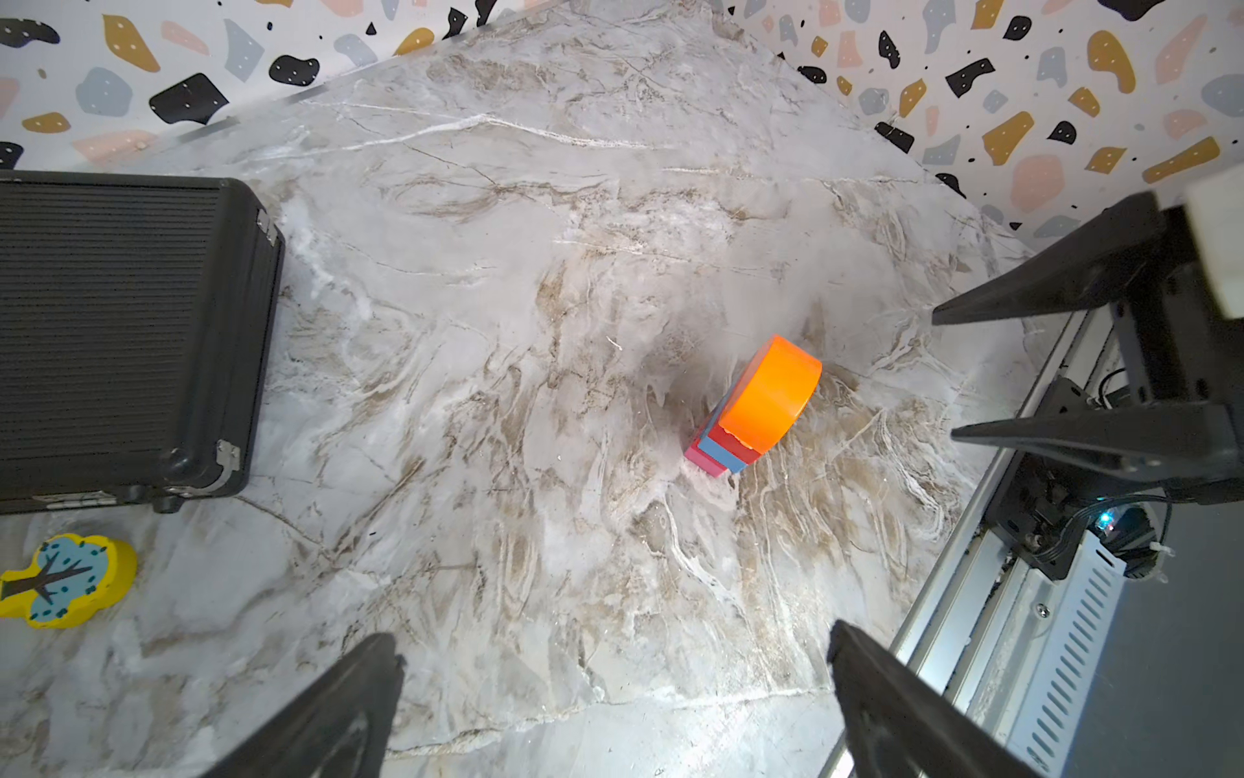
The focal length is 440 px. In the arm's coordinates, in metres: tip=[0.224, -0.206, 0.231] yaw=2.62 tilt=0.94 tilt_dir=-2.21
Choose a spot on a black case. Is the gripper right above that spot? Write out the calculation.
Black case: at (122, 336)
Where the gripper would land: (561, 642)
Gap right in the image ≈ -0.273 m
Gap up in the image ≈ 0.154 m
Image right, in the arm's axes = (cos(yaw), sin(yaw)) = (cos(2.62), sin(2.62)) = (-0.867, 0.498)
Image up, in the arm's axes = (-sin(yaw), cos(yaw)) = (-0.498, -0.867)
Move = gap right * image right + gap up * image up = -0.273 * (-0.867, 0.498) + 0.154 * (-0.498, -0.867) = (0.160, -0.269) m
Goal = tip + move = (0.224, -0.206) + (0.160, -0.269) = (0.384, -0.475) m
Length of the move = sqrt(0.160^2 + (-0.269)^2) = 0.313 m
Lined up (within 0.02 m)? 0.313 >= 0.02, so no
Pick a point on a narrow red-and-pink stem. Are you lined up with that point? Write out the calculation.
Narrow red-and-pink stem: at (729, 450)
Where the gripper would land: (561, 642)
Gap right in the image ≈ 0.095 m
Gap up in the image ≈ 0.101 m
Image right, in the arm's axes = (cos(yaw), sin(yaw)) = (cos(2.62), sin(2.62)) = (-0.867, 0.498)
Image up, in the arm's axes = (-sin(yaw), cos(yaw)) = (-0.498, -0.867)
Move = gap right * image right + gap up * image up = 0.095 * (-0.867, 0.498) + 0.101 * (-0.498, -0.867) = (-0.133, -0.040) m
Goal = tip + move = (0.224, -0.206) + (-0.133, -0.040) = (0.091, -0.246) m
Length of the move = sqrt((-0.133)^2 + (-0.040)^2) = 0.139 m
Lined up (within 0.02 m)? 0.139 >= 0.02, so no
